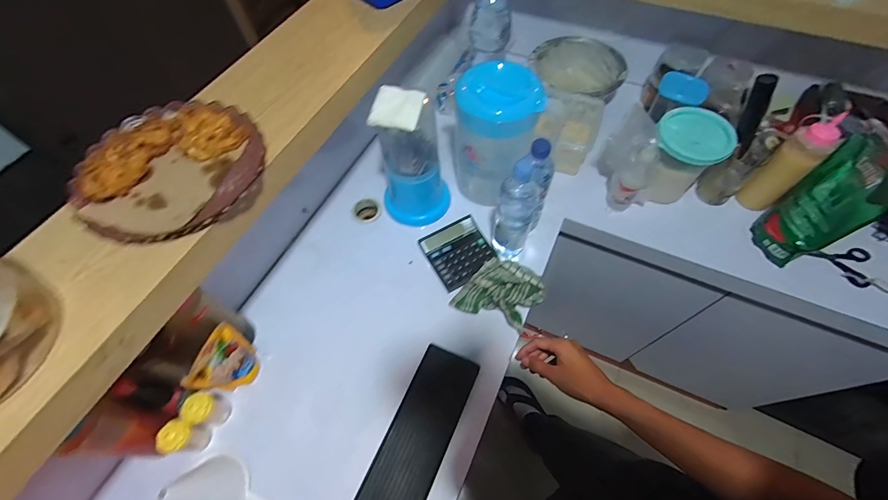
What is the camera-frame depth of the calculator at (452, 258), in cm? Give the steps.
Edge pixels: (435, 231), (467, 282)
Actual size across the view ≈ 12.2 cm
Size in the image = √((467 - 435)² + (282 - 231)²) = 60 px
Focal length ≈ 370 px
Depth = focal length · actual size / size in the image = 370 · 12.2 / 60 = 75.2 cm
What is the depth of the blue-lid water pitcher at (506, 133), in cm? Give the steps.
Edge pixels: (520, 63), (468, 198)
Actual size across the view ≈ 28.6 cm
Size in the image = √((520 - 468)² + (198 - 63)²) = 145 px
Depth = focal length · actual size / size in the image = 370 · 28.6 / 145 = 73.0 cm
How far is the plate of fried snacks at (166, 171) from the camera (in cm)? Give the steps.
Edge pixels: (74, 213), (261, 131)
Actual size across the view ≈ 27.4 cm
Size in the image = √((261 - 74)² + (213 - 131)²) = 204 px
Depth = focal length · actual size / size in the image = 370 · 27.4 / 204 = 49.7 cm
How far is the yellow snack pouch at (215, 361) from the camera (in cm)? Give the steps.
Edge pixels: (229, 324), (188, 389)
Actual size across the view ≈ 12.7 cm
Size in the image = √((229 - 188)² + (389 - 324)²) = 77 px
Depth = focal length · actual size / size in the image = 370 · 12.7 / 77 = 61.0 cm
